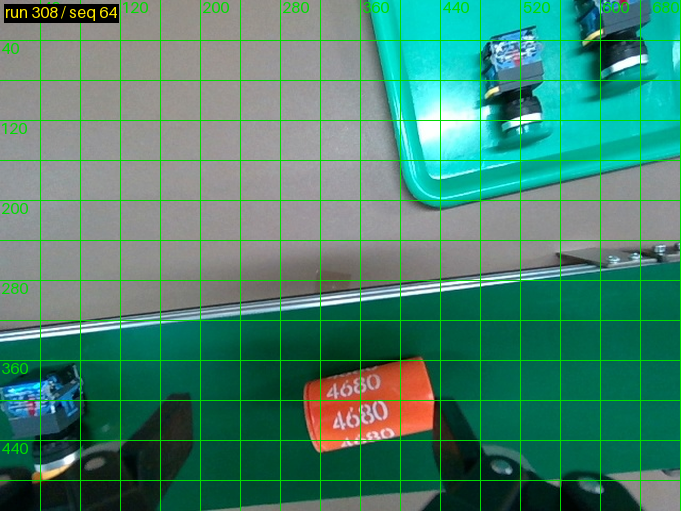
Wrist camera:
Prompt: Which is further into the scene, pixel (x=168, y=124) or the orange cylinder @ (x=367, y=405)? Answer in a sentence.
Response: Pixel (x=168, y=124) is deeper.

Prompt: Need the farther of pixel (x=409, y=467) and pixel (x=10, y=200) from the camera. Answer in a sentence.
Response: I think pixel (x=10, y=200).

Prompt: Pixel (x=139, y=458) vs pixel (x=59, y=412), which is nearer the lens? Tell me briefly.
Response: Going with pixel (x=139, y=458).

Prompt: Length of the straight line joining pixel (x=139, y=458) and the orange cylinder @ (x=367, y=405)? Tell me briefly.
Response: Around 16.1 cm.

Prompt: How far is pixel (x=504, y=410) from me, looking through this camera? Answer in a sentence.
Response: That's 28.7 cm.

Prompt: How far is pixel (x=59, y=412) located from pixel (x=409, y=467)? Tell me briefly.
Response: 24.7 cm or so.

